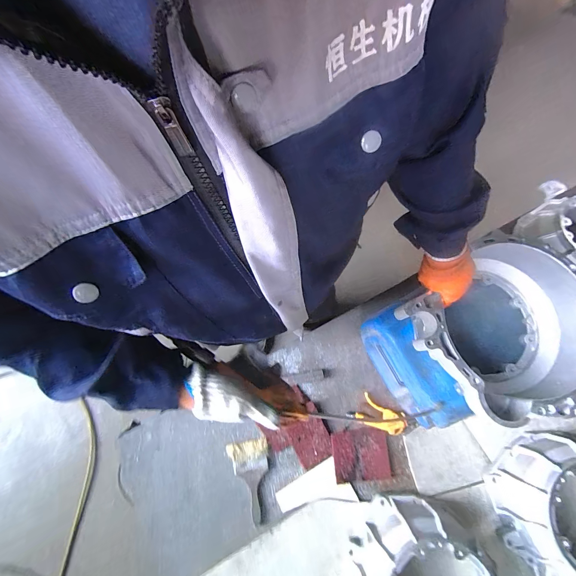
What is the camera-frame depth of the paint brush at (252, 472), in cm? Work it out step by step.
Opposite edges: (232, 442), (260, 525)
Physical span across the line of sight ≈ 23.4 cm
Span in pixels = √((260 − 232)² + (525 − 442)²) = 88 px
Focal length ≈ 300 px
Distance from the camera = focal length × physical span ÷ span in pixels = 300 × 23.4 ÷ 88 = 79.8 cm
